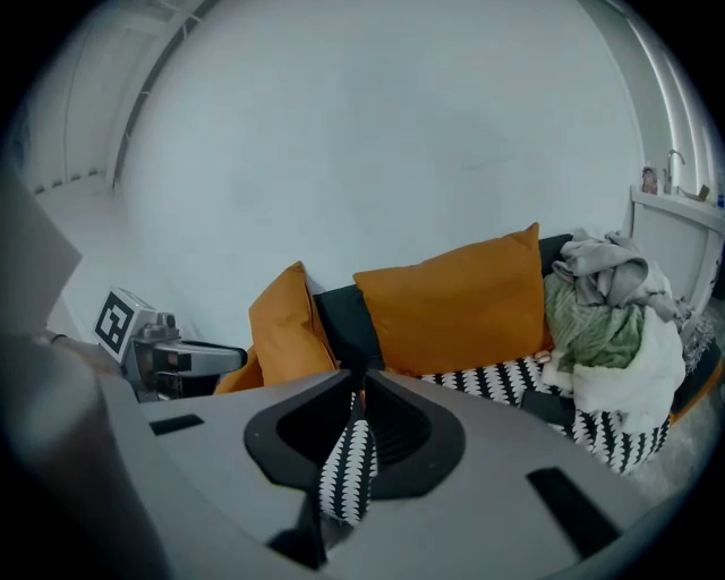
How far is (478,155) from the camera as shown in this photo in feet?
1.238

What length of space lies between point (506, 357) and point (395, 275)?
0.416m

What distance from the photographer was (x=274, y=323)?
0.565m

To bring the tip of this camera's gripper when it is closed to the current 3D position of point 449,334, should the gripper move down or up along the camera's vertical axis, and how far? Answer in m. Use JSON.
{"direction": "down", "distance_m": 0.068}

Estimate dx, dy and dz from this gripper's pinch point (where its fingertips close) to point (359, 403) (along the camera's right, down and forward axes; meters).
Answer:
(-0.002, 0.319, 0.389)

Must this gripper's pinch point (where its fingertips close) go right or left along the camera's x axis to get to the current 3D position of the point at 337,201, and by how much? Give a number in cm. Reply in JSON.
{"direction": "left", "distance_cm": 7.9}

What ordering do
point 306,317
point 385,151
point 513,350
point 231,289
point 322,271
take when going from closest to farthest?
point 513,350
point 385,151
point 306,317
point 322,271
point 231,289

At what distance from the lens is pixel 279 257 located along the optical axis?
2.267 ft

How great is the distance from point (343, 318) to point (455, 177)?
628 mm

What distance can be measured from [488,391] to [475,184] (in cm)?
60.6

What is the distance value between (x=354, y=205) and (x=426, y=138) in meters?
0.310

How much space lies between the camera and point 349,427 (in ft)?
1.402

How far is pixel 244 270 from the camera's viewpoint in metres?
0.765

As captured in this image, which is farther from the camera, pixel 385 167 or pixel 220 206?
pixel 220 206

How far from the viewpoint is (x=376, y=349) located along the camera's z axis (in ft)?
2.212

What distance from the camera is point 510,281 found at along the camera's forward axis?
0.330 m

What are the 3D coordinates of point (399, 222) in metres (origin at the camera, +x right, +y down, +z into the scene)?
(0.120, -0.217, 0.531)

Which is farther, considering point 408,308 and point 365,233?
point 365,233

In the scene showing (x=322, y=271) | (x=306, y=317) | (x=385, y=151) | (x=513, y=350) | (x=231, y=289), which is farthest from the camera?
(x=231, y=289)

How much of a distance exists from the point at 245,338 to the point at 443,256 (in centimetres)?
128.6

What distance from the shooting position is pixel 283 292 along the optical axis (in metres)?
0.617

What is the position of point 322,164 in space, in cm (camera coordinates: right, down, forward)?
(-13.4, -41.5, 49.1)

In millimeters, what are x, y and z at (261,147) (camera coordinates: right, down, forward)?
(-382, -534, 481)

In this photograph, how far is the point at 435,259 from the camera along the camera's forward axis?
16.47 inches

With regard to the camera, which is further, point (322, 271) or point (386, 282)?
point (322, 271)

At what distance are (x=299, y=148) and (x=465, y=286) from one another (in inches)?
26.30

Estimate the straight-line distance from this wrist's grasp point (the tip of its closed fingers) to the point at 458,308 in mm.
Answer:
371
